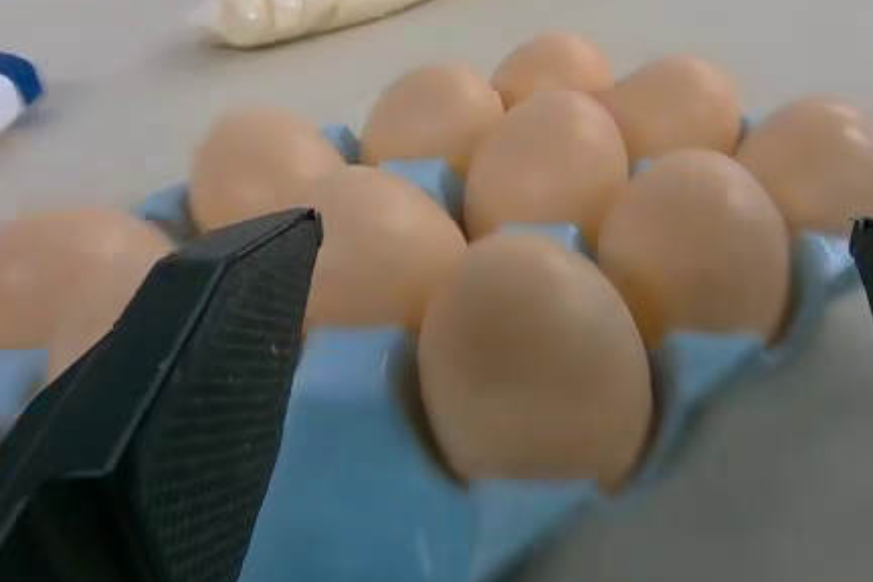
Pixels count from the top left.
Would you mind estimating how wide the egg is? I'd say 0.042 meters.
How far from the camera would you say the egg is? About 0.134 meters.
